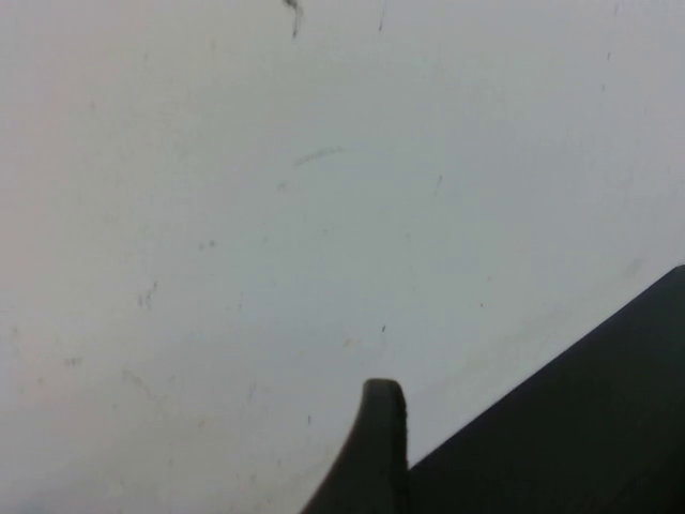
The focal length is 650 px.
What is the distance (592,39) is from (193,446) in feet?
0.795

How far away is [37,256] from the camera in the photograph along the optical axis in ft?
0.501

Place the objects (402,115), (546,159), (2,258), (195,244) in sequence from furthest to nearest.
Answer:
(546,159) > (402,115) > (195,244) > (2,258)

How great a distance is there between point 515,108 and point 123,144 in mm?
175

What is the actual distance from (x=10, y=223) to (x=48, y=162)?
0.016 m

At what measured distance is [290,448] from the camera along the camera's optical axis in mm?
258

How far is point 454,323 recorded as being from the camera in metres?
0.319

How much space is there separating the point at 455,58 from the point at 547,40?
0.062 metres

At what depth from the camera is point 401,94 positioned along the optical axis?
0.711 feet

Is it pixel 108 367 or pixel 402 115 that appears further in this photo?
pixel 402 115

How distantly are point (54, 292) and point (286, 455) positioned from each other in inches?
5.13

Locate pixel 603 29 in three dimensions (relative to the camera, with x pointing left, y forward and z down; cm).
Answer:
(-11.8, 30.0, -10.7)

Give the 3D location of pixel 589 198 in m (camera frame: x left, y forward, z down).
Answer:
(-0.140, 0.374, -0.037)

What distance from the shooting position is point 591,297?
45.1cm

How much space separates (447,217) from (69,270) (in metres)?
0.158

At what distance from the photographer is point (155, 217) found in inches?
6.64

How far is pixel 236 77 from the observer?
0.168 metres

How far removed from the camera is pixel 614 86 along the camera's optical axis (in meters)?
0.334

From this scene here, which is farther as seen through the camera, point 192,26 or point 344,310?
point 344,310

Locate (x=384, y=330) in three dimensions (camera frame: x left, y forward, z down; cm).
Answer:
(-1.7, 27.2, 2.8)

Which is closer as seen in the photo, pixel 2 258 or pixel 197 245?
pixel 2 258

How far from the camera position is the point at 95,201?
0.156m

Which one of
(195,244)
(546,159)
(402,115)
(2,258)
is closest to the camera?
(2,258)
